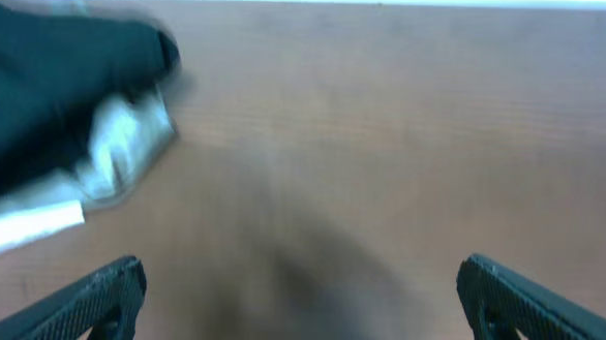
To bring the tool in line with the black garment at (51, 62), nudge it left.
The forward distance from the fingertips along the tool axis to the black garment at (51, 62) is 5.6 inches.
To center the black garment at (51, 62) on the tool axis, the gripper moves 6.3 inches to the left and 1.3 inches up.
